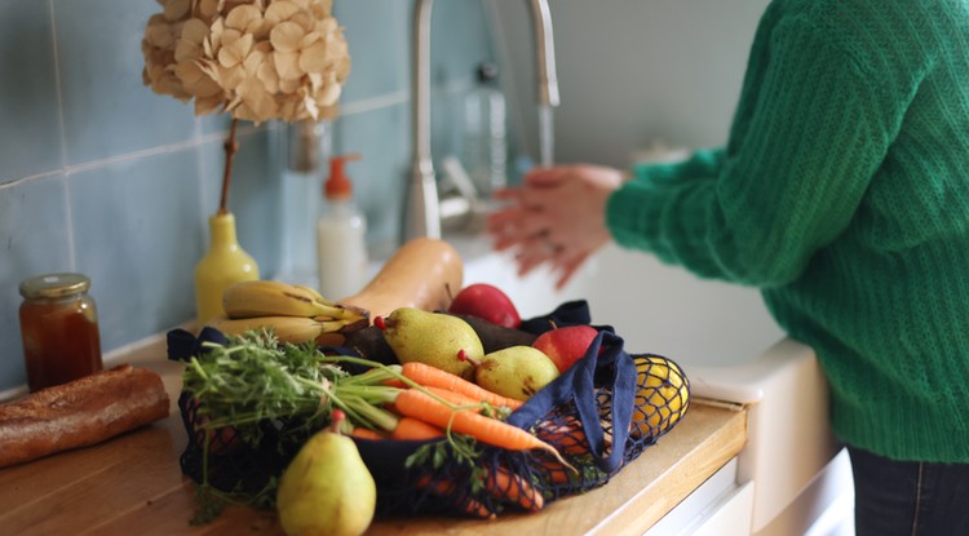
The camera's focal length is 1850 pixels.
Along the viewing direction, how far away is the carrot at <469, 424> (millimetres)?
about 1508mm
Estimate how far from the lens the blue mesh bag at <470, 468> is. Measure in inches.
about 58.9in
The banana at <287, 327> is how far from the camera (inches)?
about 66.9in
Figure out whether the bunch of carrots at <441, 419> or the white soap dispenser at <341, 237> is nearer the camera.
the bunch of carrots
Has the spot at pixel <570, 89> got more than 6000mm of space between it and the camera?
no
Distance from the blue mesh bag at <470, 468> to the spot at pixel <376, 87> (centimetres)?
about 102.1cm
